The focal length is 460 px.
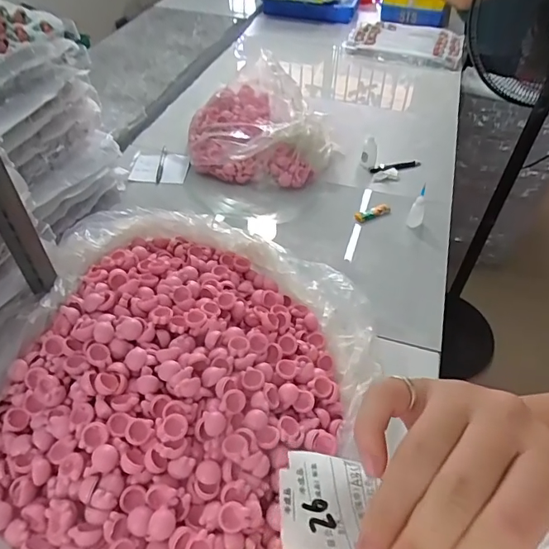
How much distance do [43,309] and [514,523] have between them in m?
0.630

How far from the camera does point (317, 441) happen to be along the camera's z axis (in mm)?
577

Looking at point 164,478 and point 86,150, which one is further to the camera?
point 86,150

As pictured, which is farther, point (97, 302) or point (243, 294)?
point (243, 294)

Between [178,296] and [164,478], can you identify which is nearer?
[164,478]

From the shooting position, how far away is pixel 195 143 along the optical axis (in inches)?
39.90

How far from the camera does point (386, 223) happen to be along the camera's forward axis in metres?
0.952

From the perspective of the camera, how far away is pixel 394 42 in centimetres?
150.0

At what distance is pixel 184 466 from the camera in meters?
0.518

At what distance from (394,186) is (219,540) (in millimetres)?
808

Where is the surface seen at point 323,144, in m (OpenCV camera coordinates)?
(0.111, -0.293, 1.037)

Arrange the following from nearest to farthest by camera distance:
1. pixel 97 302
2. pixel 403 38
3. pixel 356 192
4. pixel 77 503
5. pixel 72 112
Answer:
pixel 77 503 → pixel 97 302 → pixel 72 112 → pixel 356 192 → pixel 403 38

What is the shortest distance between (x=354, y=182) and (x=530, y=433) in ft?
2.940

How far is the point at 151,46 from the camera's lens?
1.453m

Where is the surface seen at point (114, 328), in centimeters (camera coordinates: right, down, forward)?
(-21.2, 7.2, 61.1)

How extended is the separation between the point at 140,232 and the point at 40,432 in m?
0.369

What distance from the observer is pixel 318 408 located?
62.1 centimetres

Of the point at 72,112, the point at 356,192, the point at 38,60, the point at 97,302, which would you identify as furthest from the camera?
the point at 356,192

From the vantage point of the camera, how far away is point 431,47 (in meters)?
1.517

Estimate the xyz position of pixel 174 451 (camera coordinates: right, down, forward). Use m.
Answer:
(-0.112, 0.199, 0.516)

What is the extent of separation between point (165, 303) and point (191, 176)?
451 mm

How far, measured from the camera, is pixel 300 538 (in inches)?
7.45

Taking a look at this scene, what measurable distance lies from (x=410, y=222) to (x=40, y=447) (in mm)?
757
